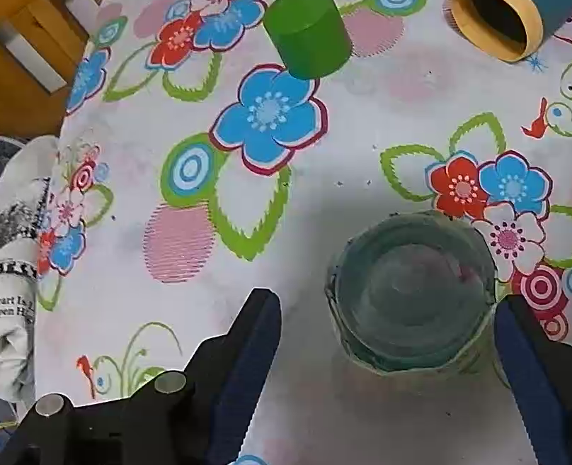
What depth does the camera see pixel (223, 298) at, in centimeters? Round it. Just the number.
26
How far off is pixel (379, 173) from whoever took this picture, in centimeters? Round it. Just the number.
25
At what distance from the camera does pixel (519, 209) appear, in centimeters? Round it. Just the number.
21
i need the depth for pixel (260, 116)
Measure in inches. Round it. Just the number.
12
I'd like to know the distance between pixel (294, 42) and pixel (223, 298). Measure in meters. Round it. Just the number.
0.16
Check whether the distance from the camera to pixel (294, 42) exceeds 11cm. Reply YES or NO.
YES
